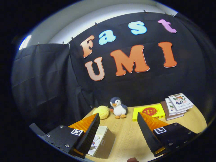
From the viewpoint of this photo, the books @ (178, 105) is 11.7 inches away.
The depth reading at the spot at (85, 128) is 3.3 inches.
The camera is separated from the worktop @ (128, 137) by 12.4 inches.
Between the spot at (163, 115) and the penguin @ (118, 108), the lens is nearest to the spot at (163, 115).
